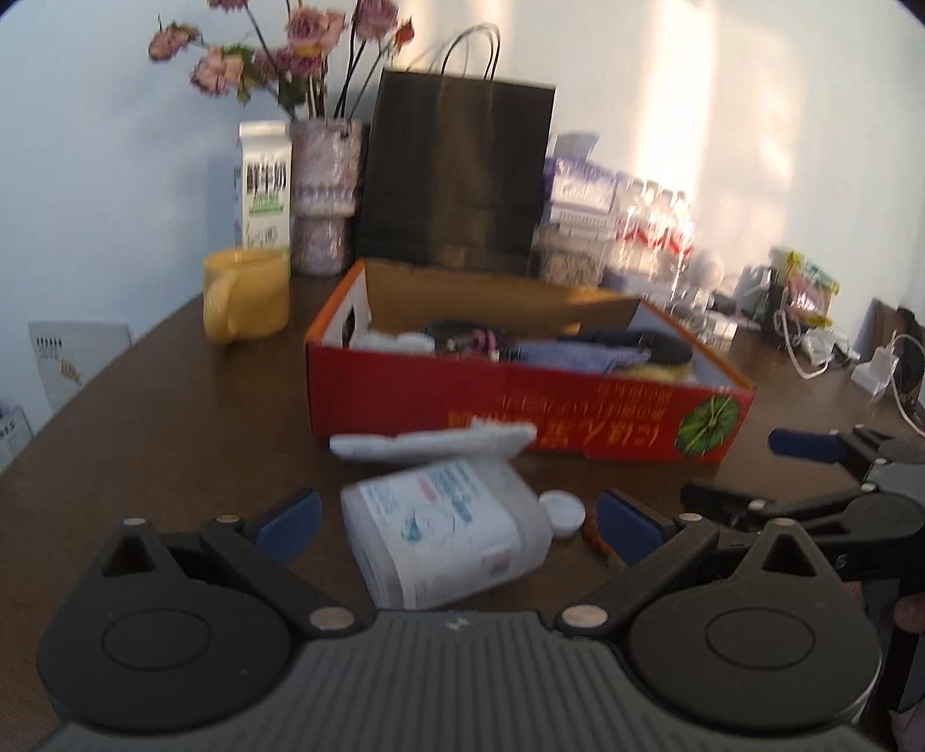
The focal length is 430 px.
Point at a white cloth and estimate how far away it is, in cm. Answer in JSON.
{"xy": [434, 443], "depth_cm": 21.0}
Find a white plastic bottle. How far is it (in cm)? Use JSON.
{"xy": [431, 550], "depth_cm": 16.7}
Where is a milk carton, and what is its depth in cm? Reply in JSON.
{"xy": [263, 185], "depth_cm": 50.0}
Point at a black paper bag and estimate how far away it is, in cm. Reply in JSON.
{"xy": [457, 174], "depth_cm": 57.0}
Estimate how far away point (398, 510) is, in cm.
18.3
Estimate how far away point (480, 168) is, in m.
0.564
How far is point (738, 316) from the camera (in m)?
0.751
